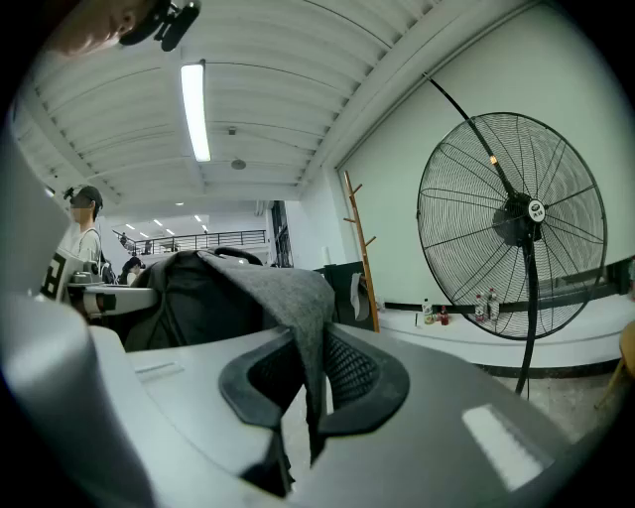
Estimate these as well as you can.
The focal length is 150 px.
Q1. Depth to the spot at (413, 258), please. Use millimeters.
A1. About 1328 millimeters

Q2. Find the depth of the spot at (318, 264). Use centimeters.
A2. About 267.7 centimeters

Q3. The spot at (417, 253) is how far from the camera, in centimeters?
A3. About 128.3 centimeters

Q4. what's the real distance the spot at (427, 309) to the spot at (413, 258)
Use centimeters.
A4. About 49.4 centimeters

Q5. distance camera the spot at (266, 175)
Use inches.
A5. About 98.6 inches

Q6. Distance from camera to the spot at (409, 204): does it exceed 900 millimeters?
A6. Yes

